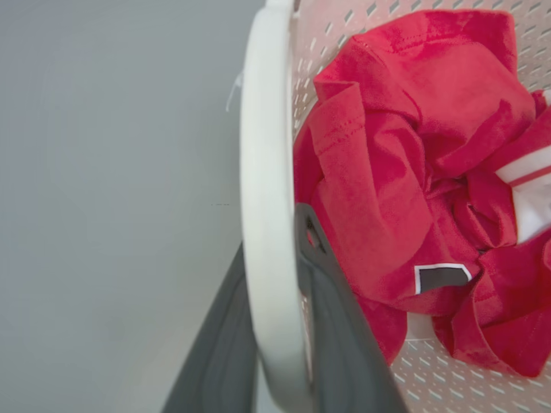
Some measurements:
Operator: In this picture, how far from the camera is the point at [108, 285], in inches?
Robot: About 8.6in.
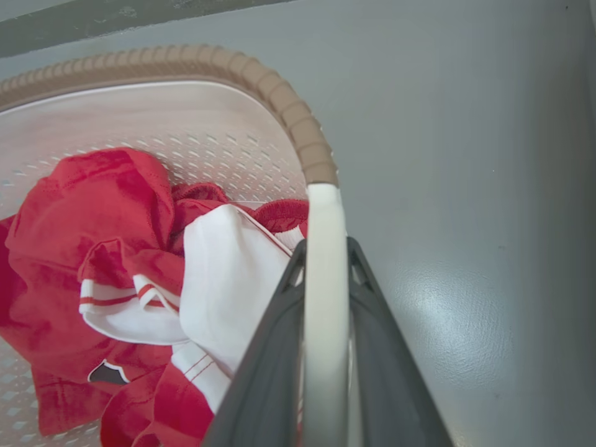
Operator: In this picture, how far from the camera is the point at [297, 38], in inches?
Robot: About 11.7in.
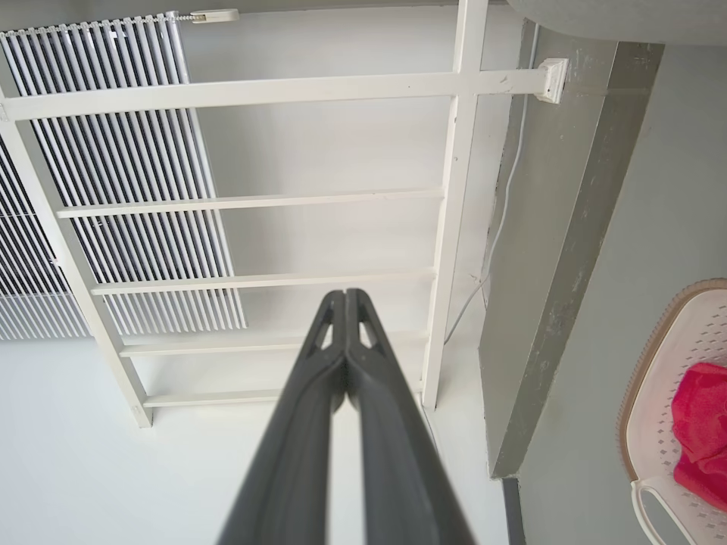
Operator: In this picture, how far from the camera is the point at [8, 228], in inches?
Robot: About 36.8in.
